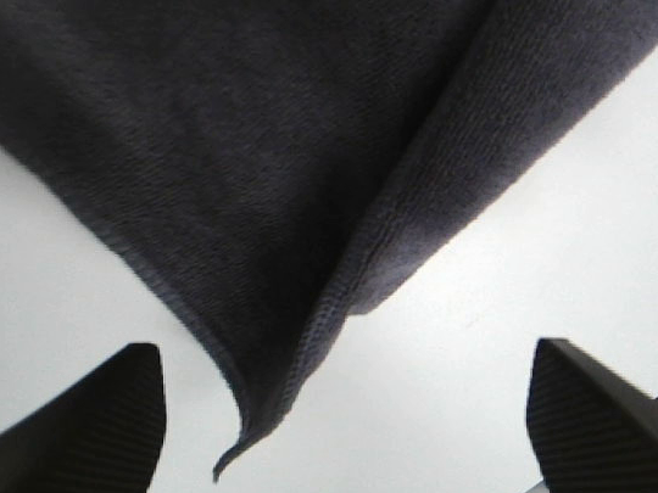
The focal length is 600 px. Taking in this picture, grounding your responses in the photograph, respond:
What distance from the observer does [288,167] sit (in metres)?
0.164

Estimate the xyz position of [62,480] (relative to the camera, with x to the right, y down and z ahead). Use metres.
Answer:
(-0.035, 0.031, 0.082)

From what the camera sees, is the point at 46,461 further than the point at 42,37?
No

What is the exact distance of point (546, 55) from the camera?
0.465 ft

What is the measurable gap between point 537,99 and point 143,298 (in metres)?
0.123

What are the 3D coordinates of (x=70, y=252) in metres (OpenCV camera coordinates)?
(-0.072, 0.002, 0.170)

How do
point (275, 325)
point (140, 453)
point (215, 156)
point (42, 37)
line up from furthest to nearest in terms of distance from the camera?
1. point (275, 325)
2. point (215, 156)
3. point (42, 37)
4. point (140, 453)

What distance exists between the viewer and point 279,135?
0.522ft

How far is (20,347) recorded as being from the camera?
18.4cm

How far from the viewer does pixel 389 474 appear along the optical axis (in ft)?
0.769

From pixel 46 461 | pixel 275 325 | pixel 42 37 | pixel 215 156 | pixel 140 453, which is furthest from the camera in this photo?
pixel 275 325

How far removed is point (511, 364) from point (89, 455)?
160mm

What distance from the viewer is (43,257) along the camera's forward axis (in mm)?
170

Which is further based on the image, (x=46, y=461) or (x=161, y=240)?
(x=161, y=240)

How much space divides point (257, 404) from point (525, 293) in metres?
0.095

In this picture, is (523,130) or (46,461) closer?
(46,461)

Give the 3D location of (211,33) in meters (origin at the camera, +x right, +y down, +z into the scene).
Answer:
(-0.028, -0.051, 0.145)

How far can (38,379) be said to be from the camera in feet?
0.625

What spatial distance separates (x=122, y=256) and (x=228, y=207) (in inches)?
1.29

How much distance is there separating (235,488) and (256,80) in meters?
0.152

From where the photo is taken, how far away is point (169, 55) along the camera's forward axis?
0.479 ft

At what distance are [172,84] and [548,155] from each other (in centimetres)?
10.7

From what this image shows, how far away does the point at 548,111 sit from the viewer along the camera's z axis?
149 millimetres
